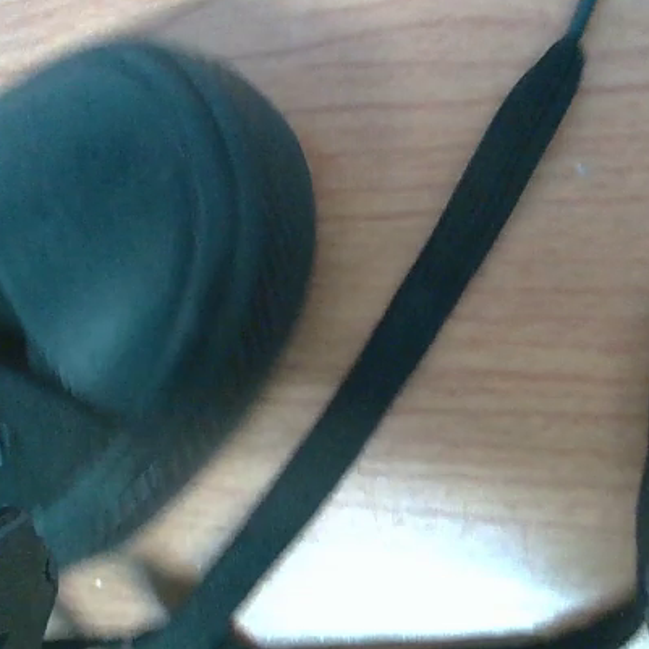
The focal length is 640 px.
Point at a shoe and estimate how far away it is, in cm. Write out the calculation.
Location: (63, 293)
Opposite edges: (67, 57), (67, 564)
Size in the image = 564 - 57 = 507 px
Physical size ≈ 9.2 cm
Depth = focal length * physical size / size in the image = 640 * 9.2 / 507 = 11.6 cm
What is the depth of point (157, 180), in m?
0.104
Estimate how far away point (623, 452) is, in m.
0.109
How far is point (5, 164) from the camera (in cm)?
10.8
